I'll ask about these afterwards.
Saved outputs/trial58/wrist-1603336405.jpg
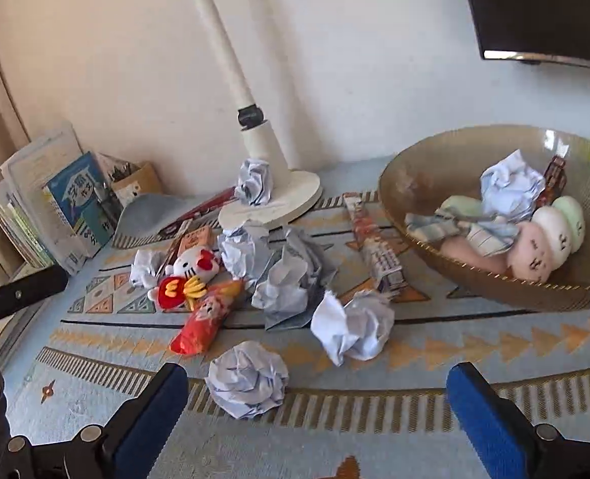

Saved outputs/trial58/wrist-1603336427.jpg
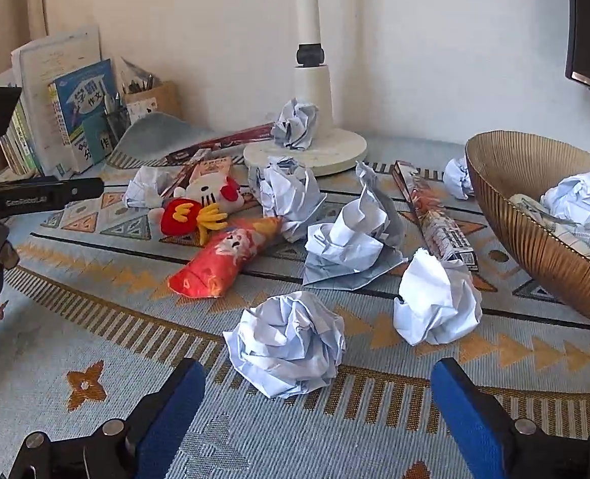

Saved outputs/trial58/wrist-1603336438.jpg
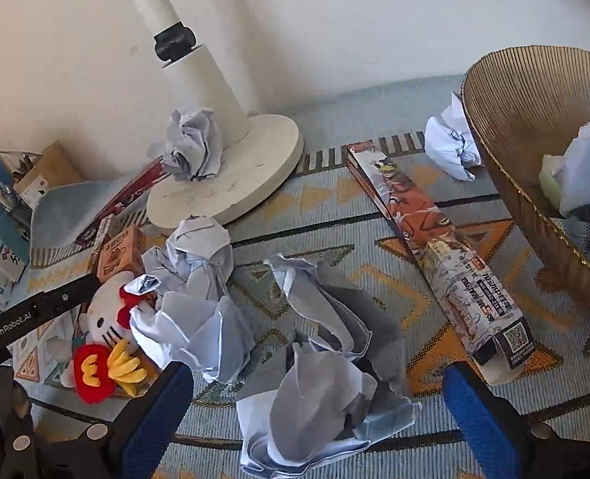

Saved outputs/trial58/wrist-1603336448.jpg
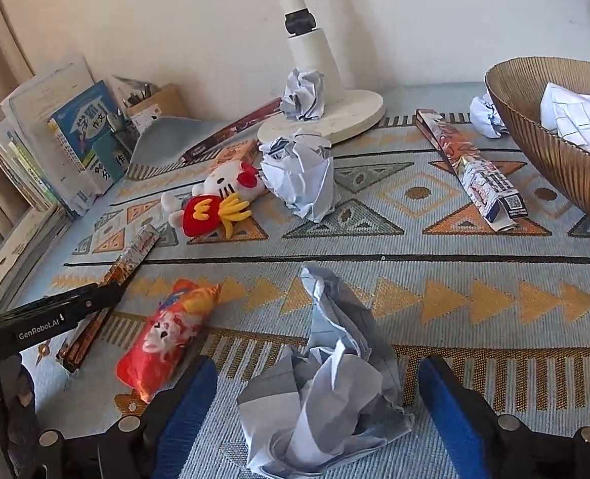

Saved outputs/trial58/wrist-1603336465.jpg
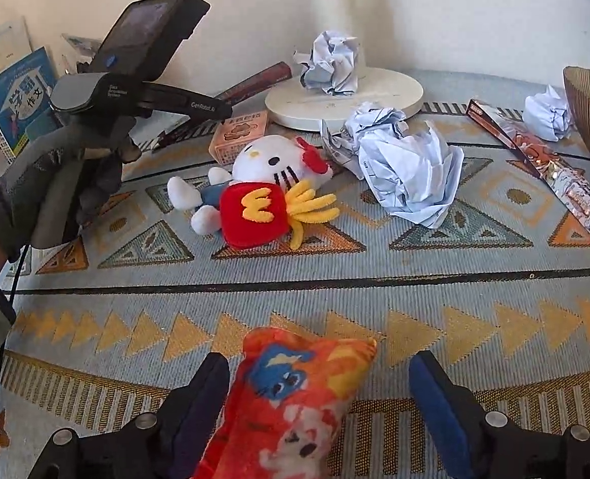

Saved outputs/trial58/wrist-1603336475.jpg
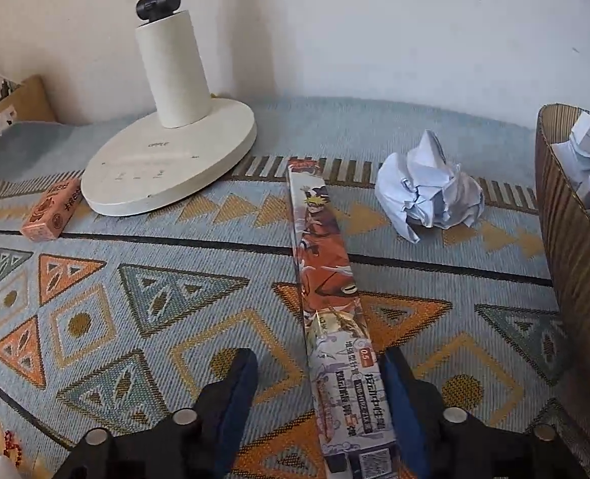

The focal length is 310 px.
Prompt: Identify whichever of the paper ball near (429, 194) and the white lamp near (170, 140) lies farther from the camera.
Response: white lamp

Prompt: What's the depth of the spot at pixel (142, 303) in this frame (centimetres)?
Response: 15.1

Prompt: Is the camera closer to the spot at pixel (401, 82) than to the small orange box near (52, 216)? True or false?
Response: false

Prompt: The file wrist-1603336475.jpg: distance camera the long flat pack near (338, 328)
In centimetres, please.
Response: 11.3

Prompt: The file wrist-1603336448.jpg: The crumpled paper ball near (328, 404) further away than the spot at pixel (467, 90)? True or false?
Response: false

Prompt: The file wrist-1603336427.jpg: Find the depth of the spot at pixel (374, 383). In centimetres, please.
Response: 14.7

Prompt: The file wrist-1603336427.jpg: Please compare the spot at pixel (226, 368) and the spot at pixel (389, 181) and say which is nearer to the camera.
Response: spot at pixel (226, 368)

